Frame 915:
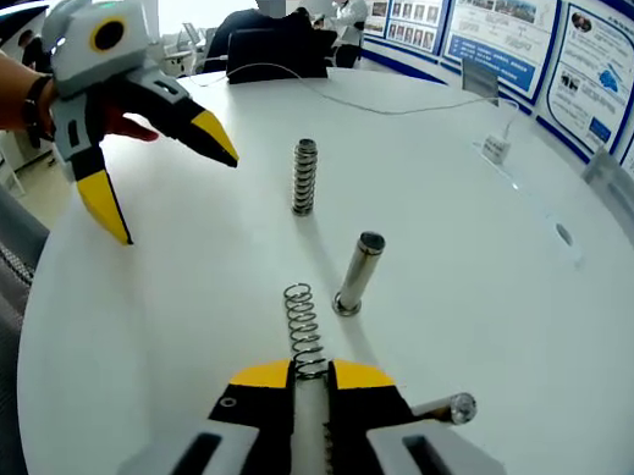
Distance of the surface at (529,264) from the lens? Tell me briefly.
Approximately 18.4 centimetres.

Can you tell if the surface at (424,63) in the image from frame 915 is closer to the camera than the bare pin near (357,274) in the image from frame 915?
no

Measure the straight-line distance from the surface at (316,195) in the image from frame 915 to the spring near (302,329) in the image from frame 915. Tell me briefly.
About 11.5 centimetres.

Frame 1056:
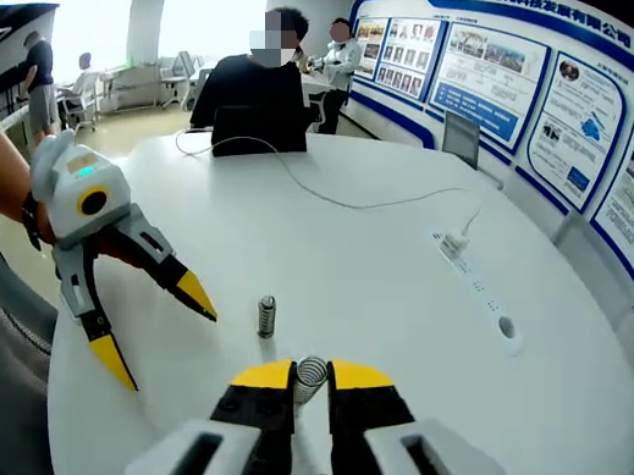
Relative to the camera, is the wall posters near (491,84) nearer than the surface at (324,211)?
no

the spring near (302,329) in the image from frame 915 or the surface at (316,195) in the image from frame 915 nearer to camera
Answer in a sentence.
The spring near (302,329) in the image from frame 915 is in front.

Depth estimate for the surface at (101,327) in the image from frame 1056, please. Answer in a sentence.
The depth is 13.2 centimetres.

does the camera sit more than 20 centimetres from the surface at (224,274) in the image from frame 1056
yes

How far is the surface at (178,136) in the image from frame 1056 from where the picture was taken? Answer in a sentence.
Its depth is about 58.3 centimetres.

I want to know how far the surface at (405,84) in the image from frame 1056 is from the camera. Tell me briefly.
Approximately 259.5 centimetres.

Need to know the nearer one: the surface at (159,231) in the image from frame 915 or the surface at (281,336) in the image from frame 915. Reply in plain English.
Should be the surface at (281,336) in the image from frame 915.

